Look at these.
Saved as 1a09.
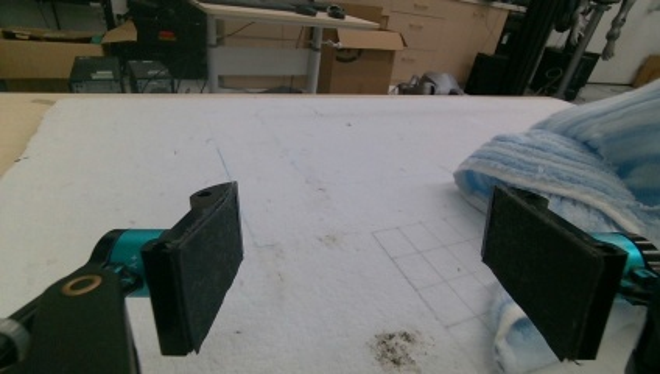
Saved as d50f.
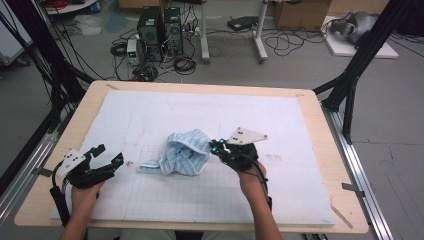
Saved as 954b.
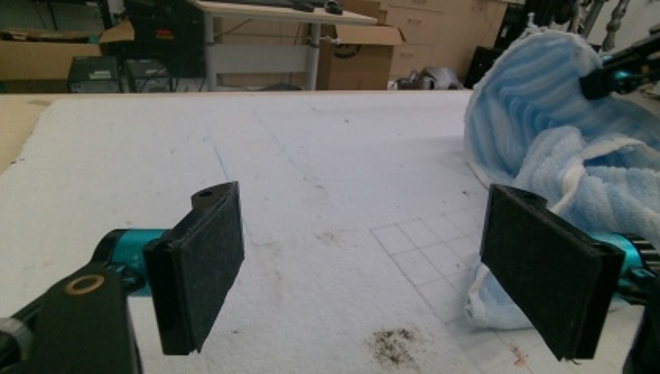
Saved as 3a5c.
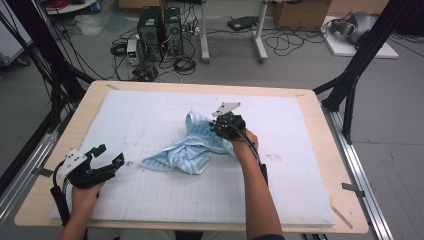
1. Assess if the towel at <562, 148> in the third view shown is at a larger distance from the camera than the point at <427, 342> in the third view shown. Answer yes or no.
Yes.
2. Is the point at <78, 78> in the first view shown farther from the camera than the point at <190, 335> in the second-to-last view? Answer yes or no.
Yes.
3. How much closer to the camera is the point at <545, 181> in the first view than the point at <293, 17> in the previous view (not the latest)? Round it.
134 cm.
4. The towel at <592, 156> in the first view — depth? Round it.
About 22 cm.
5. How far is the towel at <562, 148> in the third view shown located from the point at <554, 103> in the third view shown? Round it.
About 9 cm.
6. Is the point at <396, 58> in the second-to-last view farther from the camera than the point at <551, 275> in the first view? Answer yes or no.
Yes.
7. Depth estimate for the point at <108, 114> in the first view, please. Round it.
About 31 cm.
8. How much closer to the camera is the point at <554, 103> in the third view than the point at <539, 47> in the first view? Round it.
102 cm.
